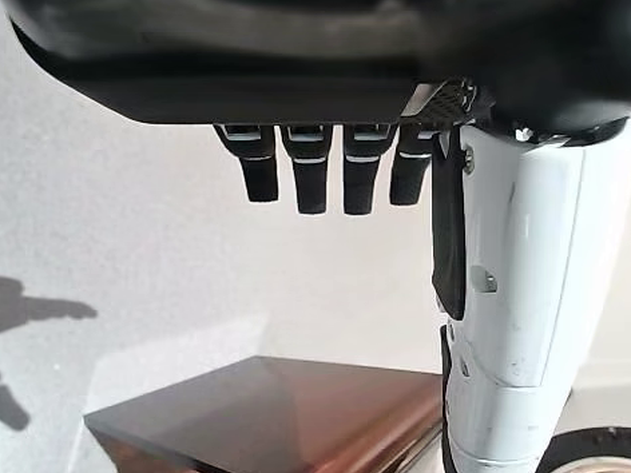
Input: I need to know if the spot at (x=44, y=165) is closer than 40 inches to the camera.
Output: Yes
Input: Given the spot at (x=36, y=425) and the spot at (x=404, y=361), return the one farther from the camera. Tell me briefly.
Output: The spot at (x=404, y=361) is farther.
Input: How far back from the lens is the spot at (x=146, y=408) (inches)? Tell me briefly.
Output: I'd say 19.3 inches.
